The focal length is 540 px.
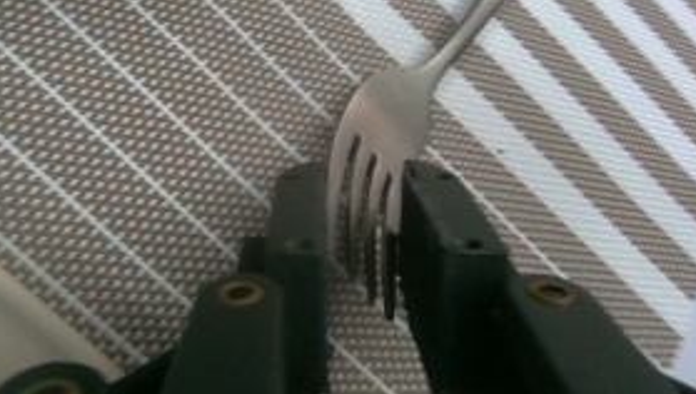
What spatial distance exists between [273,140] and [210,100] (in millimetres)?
15

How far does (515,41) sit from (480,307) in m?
0.100

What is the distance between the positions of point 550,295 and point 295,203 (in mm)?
37

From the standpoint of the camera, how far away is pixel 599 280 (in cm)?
14.5

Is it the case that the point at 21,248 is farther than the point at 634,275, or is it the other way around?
the point at 634,275

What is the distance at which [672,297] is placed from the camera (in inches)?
6.09

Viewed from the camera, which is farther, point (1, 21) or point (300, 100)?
point (300, 100)

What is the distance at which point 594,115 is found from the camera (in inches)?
6.19

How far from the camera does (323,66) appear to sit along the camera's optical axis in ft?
0.407

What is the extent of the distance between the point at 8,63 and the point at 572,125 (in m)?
0.138

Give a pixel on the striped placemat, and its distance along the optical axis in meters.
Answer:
(38, 66), 0.099 meters

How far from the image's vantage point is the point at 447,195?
3.42 inches

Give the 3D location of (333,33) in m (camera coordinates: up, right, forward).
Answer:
(0.039, -0.004, 0.127)

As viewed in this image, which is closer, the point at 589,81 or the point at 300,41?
the point at 300,41

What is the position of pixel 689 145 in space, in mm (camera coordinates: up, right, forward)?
(16, 104, 171)

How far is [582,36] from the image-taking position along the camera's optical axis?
162mm

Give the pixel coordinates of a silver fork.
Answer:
[485, 16]

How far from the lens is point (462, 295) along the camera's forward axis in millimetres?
73

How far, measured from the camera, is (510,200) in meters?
0.138
